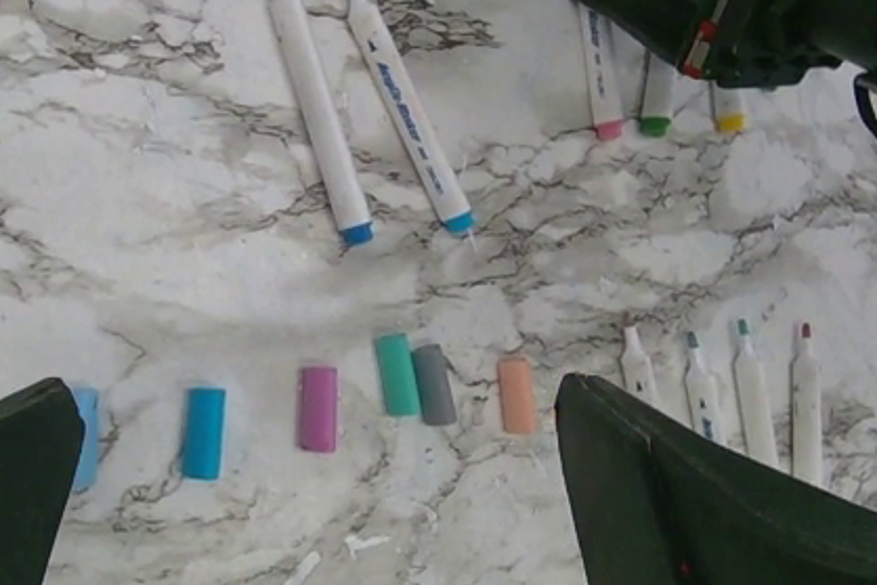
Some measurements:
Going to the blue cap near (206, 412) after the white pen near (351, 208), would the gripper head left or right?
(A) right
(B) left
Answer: (B) left
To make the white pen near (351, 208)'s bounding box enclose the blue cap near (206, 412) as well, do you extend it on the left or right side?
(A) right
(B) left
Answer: (B) left
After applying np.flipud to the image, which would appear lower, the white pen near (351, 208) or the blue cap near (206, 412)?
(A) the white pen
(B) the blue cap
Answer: (A) the white pen
